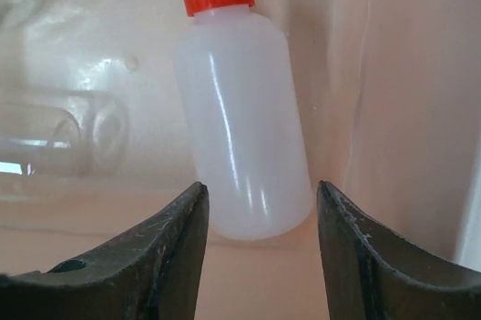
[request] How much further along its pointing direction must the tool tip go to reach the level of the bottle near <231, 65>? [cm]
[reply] 4.3
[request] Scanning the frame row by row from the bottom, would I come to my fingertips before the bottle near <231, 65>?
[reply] yes
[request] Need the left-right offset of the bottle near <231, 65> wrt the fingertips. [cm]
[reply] 1.3 to the left
